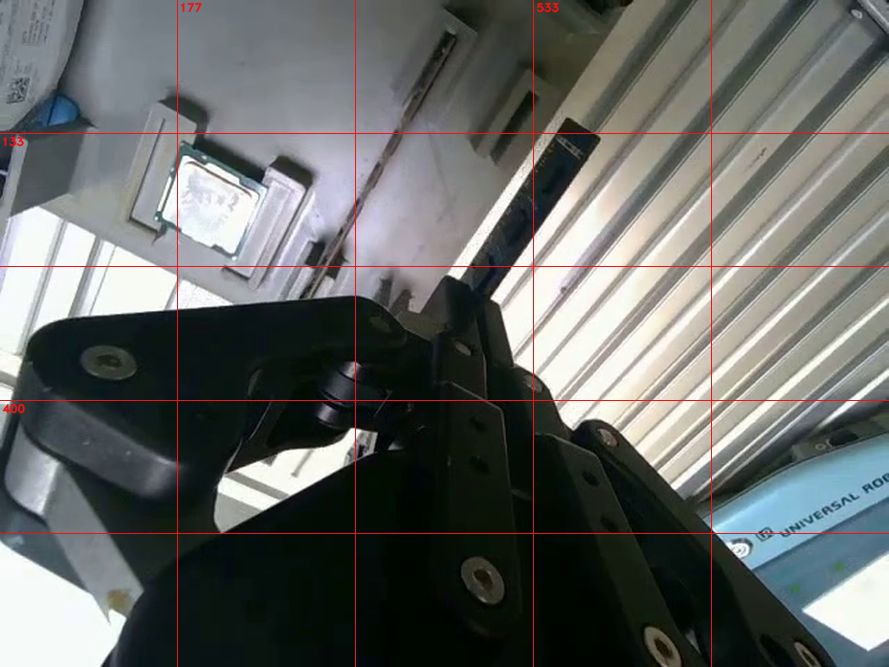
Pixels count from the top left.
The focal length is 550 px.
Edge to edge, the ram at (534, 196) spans 10 millimetres.
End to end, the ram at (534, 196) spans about 49 millimetres.
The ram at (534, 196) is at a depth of 140 millimetres.
